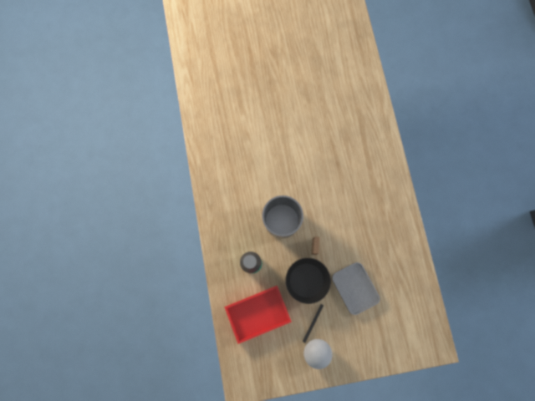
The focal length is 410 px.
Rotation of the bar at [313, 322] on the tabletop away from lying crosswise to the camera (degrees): 62
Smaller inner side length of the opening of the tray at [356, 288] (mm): 77
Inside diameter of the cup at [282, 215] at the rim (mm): 90
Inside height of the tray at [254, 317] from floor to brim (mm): 22
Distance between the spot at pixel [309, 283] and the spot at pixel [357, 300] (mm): 124
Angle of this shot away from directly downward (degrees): 11
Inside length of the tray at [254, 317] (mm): 128
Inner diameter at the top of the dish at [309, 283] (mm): 107
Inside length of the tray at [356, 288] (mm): 106
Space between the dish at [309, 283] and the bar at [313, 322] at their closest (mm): 20
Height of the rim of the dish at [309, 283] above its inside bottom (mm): 44
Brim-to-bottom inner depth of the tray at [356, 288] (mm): 12
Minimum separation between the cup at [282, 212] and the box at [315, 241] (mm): 42
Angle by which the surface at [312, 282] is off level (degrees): 0
